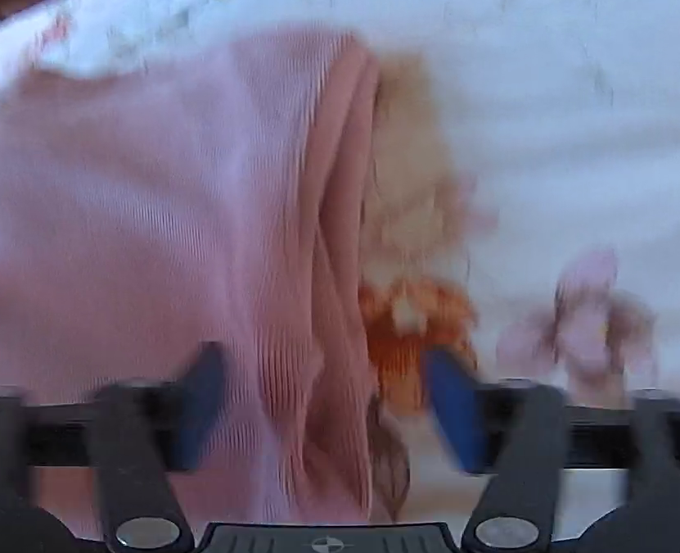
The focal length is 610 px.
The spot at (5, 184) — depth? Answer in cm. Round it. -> Somewhere near 26 centimetres.
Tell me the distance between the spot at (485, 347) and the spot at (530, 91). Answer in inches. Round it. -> 5 inches
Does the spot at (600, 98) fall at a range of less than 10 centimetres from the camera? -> nope
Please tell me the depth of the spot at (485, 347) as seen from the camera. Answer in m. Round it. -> That's 0.21 metres.
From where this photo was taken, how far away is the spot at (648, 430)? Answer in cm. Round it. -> It's about 8 centimetres away.
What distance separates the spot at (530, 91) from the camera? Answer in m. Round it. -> Estimated at 0.28 metres.
